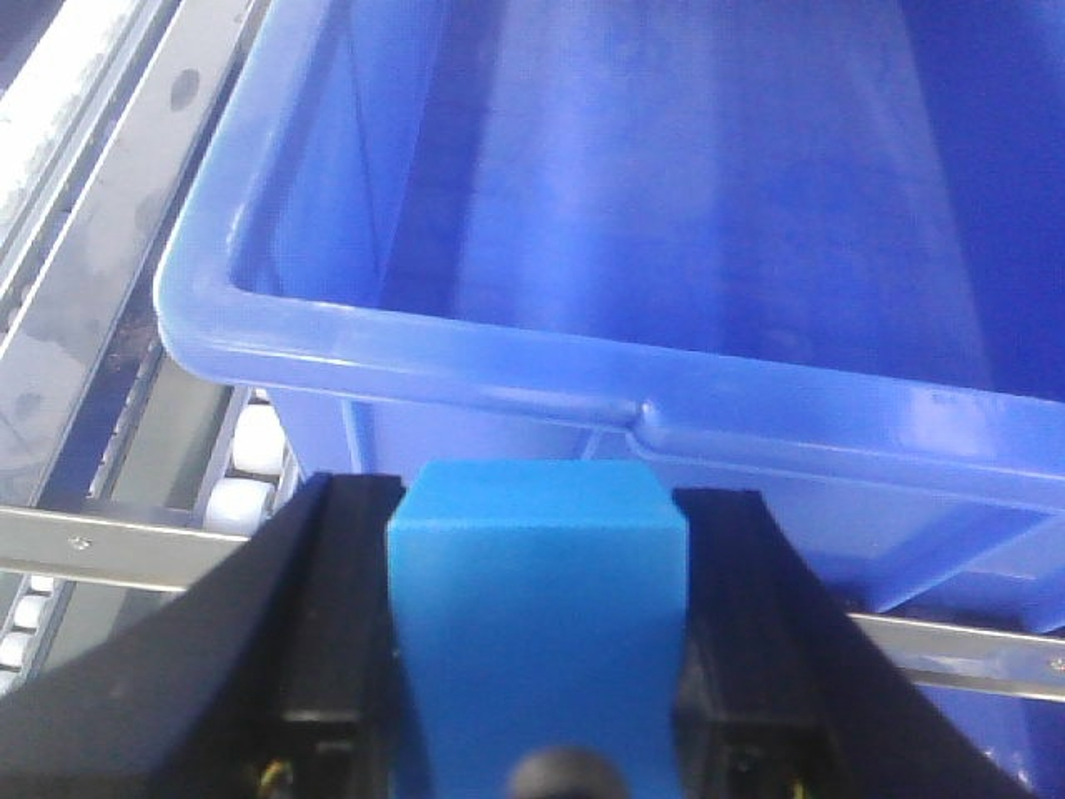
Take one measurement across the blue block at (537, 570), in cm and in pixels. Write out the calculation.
Physical size ≈ 3.7 cm
Edges: (537, 461), (537, 749)
Size in pixels = 749 − 461 = 288 px
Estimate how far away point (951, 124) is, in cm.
47.0
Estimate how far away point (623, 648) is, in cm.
9.5
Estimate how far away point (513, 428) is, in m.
0.22
